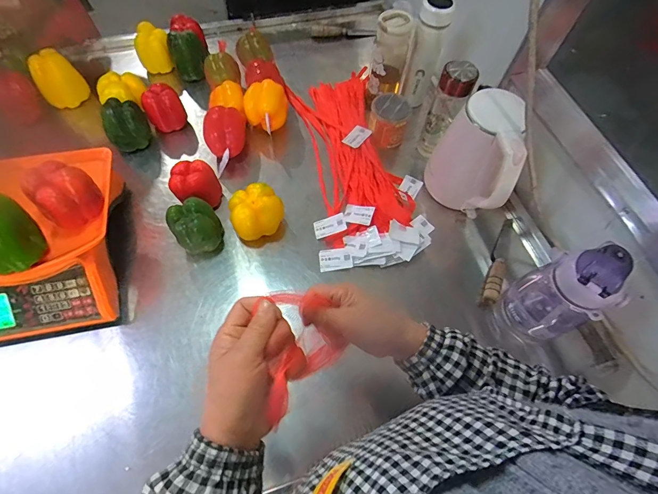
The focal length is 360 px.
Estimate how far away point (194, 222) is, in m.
0.60
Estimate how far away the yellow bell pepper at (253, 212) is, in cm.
67.4
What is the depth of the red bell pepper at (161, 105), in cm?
78.0
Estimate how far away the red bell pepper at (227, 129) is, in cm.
75.1
